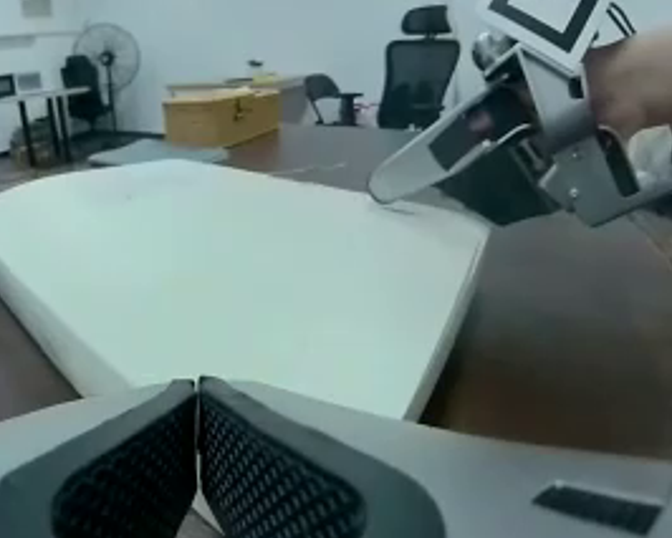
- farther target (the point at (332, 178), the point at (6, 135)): The point at (6, 135)
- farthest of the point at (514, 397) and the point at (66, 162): The point at (66, 162)
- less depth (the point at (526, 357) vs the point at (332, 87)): The point at (526, 357)
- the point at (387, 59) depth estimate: 2.38 metres
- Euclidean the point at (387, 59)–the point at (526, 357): 2.57 metres
